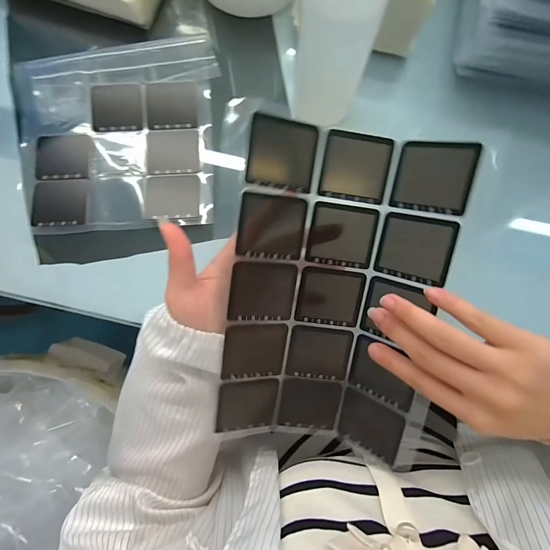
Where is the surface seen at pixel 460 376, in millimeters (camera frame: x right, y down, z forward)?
(120, 66, 208)

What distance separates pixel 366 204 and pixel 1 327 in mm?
1045

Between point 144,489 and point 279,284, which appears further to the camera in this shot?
point 144,489

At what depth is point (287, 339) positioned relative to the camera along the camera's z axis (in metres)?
0.282

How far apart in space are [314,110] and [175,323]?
25.7cm

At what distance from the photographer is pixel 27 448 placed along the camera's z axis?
53.3 cm

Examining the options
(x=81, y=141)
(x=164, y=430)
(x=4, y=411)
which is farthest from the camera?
(x=4, y=411)

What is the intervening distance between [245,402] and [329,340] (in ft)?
0.304

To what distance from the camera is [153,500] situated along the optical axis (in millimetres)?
292

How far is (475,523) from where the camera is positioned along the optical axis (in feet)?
0.709

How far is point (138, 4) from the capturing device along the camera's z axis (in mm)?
344

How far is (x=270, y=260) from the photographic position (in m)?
0.255

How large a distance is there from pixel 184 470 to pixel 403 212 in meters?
0.298

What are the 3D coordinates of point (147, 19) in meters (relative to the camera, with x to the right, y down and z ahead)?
(-0.144, -0.288, 0.361)

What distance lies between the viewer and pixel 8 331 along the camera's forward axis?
0.874 meters

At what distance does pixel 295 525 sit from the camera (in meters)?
0.231

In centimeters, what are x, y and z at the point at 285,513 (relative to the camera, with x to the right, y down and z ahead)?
(0.8, 18.2, 24.4)

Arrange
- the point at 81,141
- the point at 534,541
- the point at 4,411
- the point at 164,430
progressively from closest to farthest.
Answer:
1. the point at 534,541
2. the point at 164,430
3. the point at 81,141
4. the point at 4,411

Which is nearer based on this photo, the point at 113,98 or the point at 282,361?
the point at 282,361

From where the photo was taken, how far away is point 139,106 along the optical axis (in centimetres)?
35.1

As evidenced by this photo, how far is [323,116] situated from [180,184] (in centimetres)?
16.8

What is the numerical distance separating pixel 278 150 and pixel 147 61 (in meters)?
0.265
